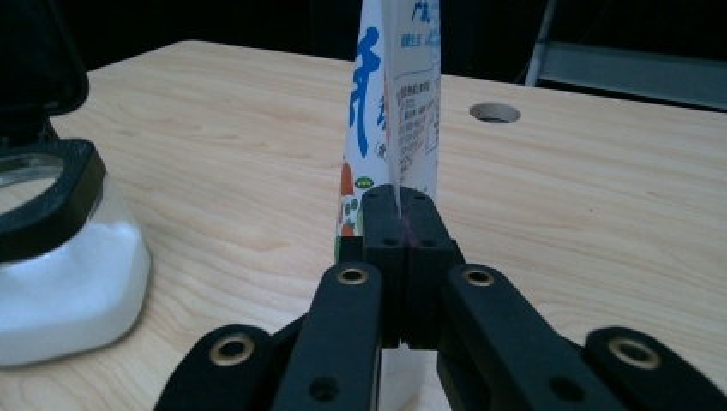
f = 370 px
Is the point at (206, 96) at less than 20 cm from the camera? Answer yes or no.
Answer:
No.
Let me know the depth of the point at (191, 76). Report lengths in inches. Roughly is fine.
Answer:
20
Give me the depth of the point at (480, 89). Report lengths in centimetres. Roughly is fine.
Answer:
42
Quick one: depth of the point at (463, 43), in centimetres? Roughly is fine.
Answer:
149
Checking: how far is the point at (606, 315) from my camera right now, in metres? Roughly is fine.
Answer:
0.19
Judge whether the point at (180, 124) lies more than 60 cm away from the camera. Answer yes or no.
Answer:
No.
